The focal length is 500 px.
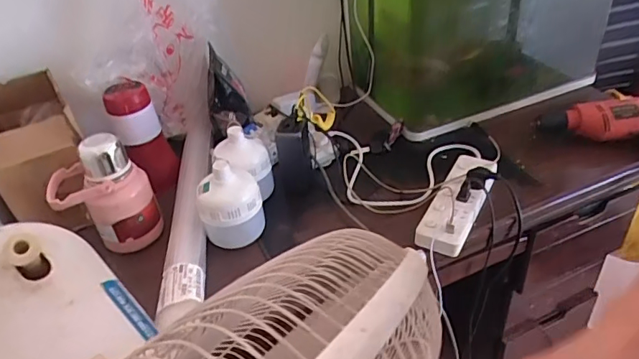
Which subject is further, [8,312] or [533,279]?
[533,279]

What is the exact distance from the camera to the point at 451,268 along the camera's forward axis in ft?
2.888

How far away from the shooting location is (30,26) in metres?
0.965

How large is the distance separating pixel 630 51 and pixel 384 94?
26.30 inches

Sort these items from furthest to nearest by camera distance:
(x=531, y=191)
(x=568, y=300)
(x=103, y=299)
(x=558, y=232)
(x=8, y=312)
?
(x=568, y=300) > (x=558, y=232) > (x=531, y=191) > (x=103, y=299) > (x=8, y=312)

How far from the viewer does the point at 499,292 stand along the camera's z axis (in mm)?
1040

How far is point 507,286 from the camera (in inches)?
40.85

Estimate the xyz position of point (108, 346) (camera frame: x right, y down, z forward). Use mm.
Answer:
(-119, 94, 284)

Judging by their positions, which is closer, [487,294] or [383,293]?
[383,293]

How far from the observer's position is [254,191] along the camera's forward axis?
2.623 feet

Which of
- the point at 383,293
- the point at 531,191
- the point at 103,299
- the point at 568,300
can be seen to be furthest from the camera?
the point at 568,300

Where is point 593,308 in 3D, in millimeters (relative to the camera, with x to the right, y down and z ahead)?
(662, 311, 1214)

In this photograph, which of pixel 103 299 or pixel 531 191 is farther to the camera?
pixel 531 191

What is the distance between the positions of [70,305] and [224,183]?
18.74 inches

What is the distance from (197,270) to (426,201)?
38.5 cm

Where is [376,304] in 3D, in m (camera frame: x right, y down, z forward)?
(0.022, 0.049, 0.197)

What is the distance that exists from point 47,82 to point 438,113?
77.0 cm

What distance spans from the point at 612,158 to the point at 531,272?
0.272 meters

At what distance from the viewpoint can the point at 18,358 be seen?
0.268m

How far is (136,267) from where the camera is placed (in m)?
0.865

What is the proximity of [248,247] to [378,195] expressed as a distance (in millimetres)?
237

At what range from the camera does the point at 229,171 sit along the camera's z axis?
0.767 meters

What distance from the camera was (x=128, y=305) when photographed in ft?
1.035
